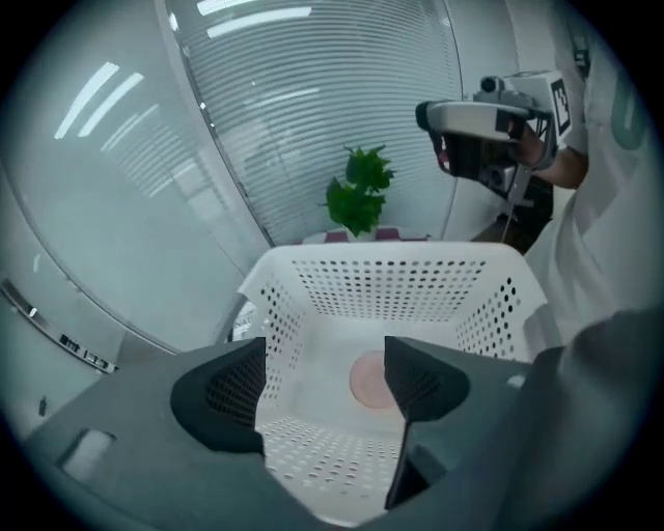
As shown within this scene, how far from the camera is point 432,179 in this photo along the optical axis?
595 mm

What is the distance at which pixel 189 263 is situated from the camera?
50.6cm

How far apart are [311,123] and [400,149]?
0.341m

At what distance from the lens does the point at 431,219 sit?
2.470 ft

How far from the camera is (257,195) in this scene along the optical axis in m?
0.484

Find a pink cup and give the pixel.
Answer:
(365, 382)

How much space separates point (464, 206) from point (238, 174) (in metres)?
1.140

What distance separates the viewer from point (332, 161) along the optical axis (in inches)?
18.86

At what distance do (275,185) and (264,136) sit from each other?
161 millimetres

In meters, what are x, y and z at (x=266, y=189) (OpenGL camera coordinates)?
(-0.221, 0.255, -0.481)

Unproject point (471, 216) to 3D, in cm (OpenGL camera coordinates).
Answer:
(93.3, 32.0, -81.2)

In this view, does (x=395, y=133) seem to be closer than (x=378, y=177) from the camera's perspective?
No

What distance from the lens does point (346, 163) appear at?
0.490m

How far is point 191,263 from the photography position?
510 millimetres

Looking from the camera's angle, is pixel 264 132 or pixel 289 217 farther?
pixel 289 217

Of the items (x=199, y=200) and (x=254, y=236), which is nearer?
(x=199, y=200)

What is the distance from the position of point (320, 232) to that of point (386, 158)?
39.5 centimetres

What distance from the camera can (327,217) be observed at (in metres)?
0.612
